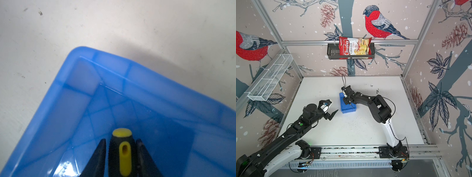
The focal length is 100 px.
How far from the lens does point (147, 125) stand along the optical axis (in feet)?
0.35

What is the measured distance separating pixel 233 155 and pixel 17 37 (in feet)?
0.82

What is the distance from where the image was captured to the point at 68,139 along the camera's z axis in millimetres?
104

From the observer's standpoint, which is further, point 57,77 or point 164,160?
point 164,160

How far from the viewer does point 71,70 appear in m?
0.06

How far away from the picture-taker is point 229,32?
126mm

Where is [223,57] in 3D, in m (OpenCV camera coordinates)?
(0.134, -0.036, 0.121)

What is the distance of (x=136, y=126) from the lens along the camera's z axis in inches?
4.28

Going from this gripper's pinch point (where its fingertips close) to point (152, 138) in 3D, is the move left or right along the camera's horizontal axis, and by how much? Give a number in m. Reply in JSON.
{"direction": "right", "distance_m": 0.035}

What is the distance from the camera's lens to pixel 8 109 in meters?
0.12

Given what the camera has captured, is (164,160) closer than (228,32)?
Yes

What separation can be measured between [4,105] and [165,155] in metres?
0.19

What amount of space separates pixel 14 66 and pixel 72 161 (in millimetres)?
132

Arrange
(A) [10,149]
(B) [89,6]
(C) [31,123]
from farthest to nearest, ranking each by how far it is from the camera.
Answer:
(B) [89,6] → (A) [10,149] → (C) [31,123]

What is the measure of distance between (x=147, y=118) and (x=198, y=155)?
0.173 feet

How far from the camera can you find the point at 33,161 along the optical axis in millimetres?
65

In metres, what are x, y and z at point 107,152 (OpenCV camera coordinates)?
(-0.011, 0.061, 0.103)

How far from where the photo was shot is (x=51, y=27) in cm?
13.9

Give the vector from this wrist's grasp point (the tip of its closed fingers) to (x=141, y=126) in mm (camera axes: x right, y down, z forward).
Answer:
(24, -10, 13)

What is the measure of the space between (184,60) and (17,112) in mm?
211

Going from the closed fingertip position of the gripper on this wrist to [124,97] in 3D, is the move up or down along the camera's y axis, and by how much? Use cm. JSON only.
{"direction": "up", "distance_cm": 3.9}

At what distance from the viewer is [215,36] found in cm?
12.6

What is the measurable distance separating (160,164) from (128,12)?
0.588 feet

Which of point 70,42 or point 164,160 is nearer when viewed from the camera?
point 164,160

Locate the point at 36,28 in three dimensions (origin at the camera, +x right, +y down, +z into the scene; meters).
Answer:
(-0.112, -0.079, 0.140)

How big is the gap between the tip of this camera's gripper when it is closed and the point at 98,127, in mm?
30

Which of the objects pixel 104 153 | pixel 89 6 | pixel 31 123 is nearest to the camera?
pixel 31 123
